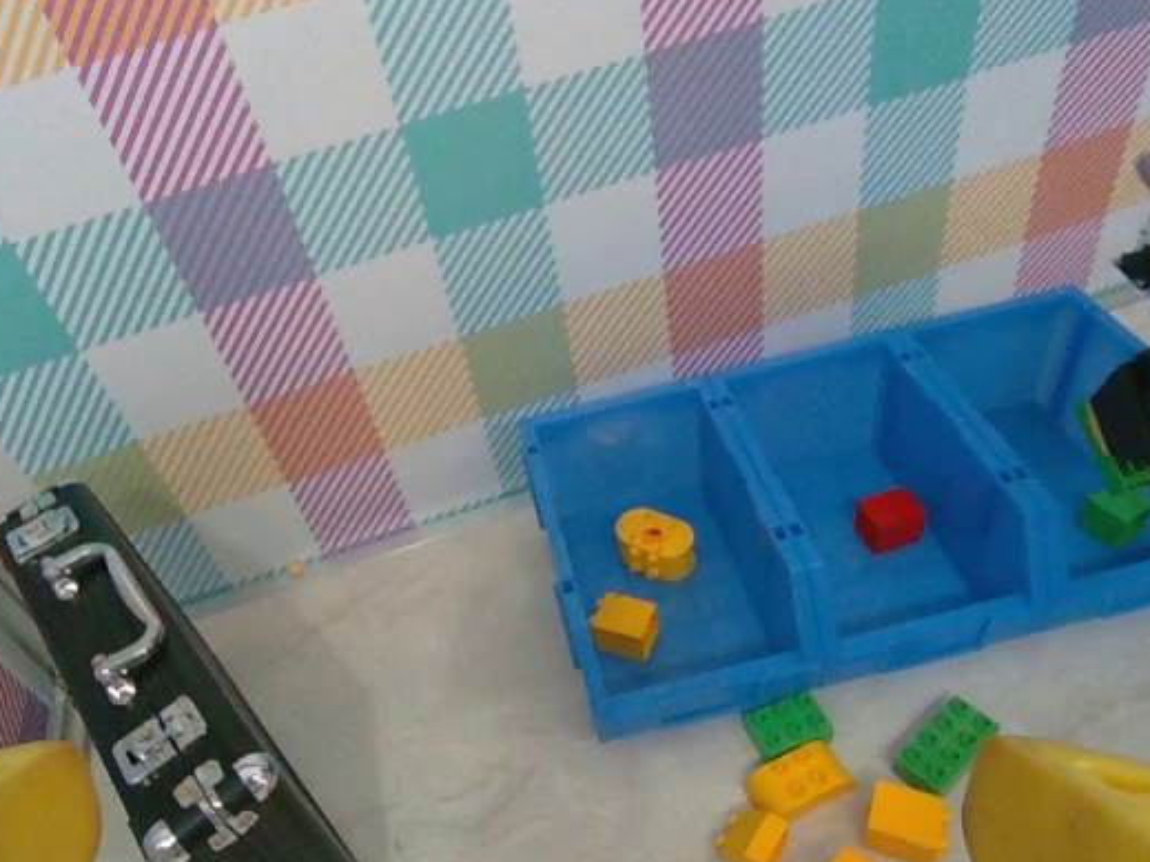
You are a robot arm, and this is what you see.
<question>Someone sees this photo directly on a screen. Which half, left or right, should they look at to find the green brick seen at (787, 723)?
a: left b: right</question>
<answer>b</answer>
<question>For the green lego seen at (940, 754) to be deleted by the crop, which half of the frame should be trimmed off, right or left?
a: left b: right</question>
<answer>b</answer>
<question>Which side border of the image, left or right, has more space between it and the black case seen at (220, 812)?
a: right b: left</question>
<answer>a</answer>
